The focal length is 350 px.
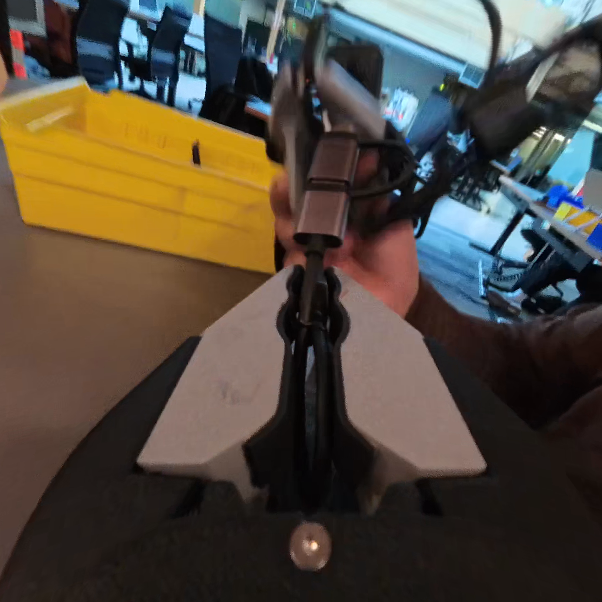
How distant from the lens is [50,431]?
20.1 centimetres

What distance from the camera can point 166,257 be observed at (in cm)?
37.7

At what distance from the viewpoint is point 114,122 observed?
18.26 inches

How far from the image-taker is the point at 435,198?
200 mm

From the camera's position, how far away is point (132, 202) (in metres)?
0.337

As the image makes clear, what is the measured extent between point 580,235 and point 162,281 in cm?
236.6

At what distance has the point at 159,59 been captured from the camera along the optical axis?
3415mm

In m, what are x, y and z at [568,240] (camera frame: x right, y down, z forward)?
(1.674, -0.381, 2.114)

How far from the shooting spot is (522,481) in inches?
2.36

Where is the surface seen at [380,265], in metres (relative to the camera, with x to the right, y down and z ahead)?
(0.055, -0.025, 0.237)

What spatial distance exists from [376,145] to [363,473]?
0.548 feet

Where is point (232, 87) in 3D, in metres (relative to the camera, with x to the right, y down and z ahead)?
(-0.386, -1.234, 2.032)

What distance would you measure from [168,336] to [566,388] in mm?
397

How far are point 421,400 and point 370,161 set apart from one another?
157 millimetres

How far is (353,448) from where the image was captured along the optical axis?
7.0cm

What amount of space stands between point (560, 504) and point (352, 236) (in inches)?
7.28

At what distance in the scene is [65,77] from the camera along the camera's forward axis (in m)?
2.347
